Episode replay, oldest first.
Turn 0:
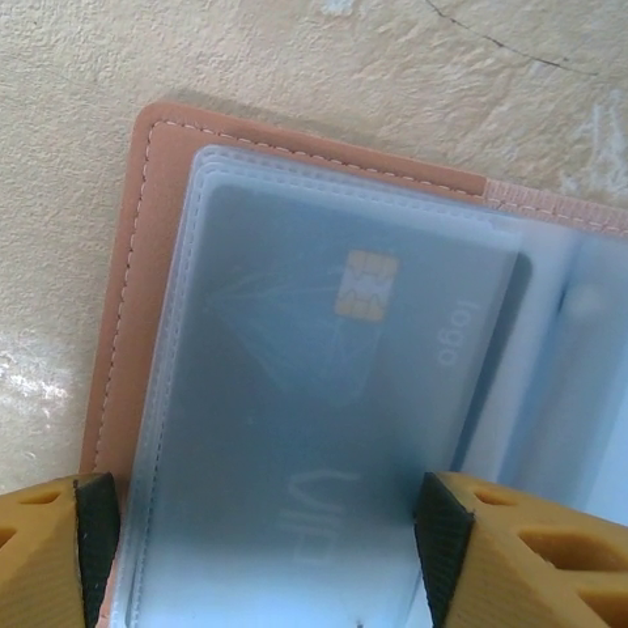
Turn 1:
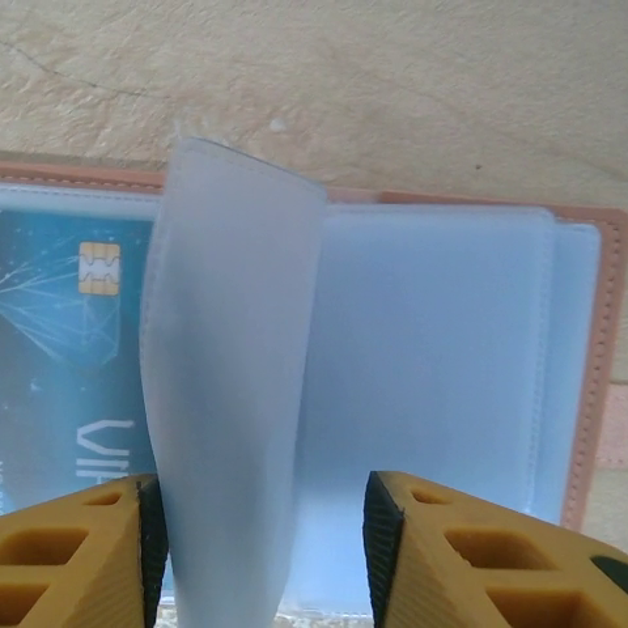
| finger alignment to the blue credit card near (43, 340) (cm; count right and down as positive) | (-5.0, -1.6) |
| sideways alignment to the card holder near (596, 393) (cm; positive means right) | +8.0 |
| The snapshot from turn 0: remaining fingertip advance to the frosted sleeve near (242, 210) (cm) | 1.6 |
